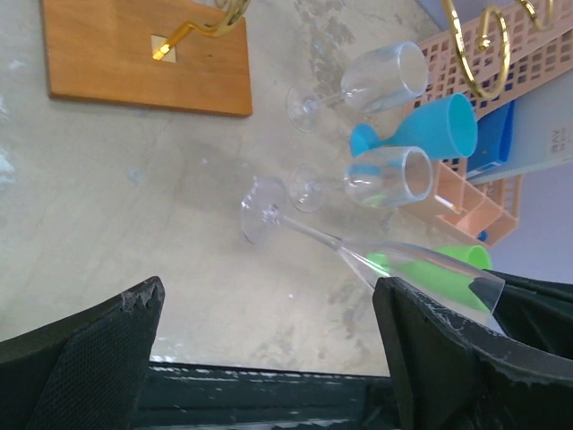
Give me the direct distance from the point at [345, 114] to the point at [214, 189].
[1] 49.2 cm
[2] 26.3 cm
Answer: 2
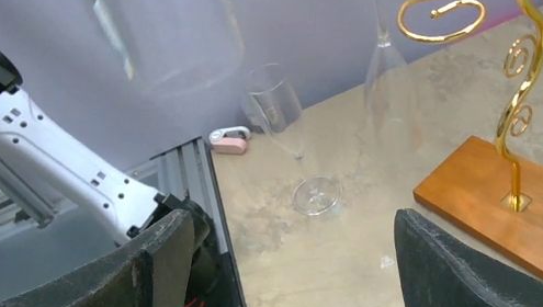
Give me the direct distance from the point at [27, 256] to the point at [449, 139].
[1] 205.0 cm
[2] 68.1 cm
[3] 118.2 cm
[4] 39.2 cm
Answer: 2
